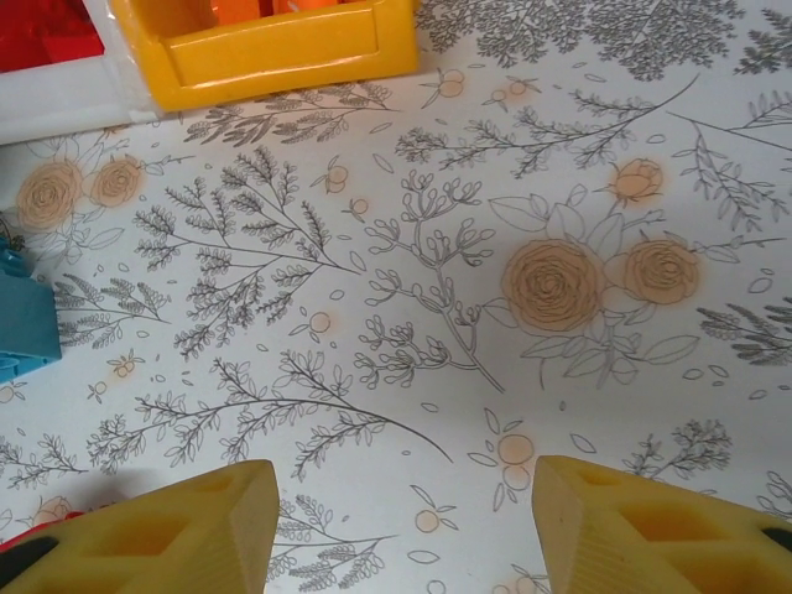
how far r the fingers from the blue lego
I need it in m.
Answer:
0.212 m
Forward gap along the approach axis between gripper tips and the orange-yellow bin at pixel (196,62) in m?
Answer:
0.160 m
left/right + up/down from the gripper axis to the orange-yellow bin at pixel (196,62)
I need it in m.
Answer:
0.087 m to the left, 0.076 m up
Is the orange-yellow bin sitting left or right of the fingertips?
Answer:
left
